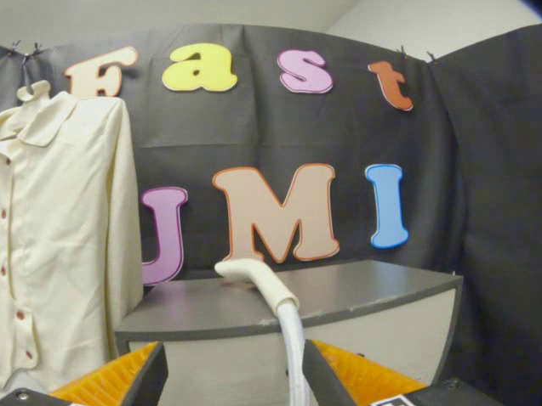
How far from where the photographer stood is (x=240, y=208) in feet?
2.40

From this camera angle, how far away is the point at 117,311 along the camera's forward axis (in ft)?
1.02

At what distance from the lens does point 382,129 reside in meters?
0.90

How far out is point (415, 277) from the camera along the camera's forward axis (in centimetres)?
43.3

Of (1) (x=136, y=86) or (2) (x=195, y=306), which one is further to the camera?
(1) (x=136, y=86)

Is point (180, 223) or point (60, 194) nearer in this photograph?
point (60, 194)

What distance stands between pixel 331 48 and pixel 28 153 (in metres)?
1.04

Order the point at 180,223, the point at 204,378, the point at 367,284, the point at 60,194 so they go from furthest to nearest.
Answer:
the point at 180,223 > the point at 367,284 > the point at 60,194 > the point at 204,378

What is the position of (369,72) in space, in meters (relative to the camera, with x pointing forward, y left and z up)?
(0.927, -0.396, 0.590)

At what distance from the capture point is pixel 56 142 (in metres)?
0.33

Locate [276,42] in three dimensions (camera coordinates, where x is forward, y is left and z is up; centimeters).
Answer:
(85.2, -4.1, 67.6)

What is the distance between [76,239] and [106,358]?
0.642ft

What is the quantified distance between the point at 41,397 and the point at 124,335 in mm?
245

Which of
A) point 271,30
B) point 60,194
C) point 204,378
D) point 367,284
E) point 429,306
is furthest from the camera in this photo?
point 271,30

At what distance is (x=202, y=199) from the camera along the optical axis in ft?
2.36

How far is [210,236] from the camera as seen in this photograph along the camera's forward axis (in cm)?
71.3

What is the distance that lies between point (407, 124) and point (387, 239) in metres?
0.51

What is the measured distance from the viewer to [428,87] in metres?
1.00

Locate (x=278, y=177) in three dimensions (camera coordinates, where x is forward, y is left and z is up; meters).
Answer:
(0.777, -0.022, 0.081)

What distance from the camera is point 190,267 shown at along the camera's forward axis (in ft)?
2.28

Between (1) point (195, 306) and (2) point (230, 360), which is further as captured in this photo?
(1) point (195, 306)

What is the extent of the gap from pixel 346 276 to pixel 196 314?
301mm

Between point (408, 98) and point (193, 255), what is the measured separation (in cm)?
103.4
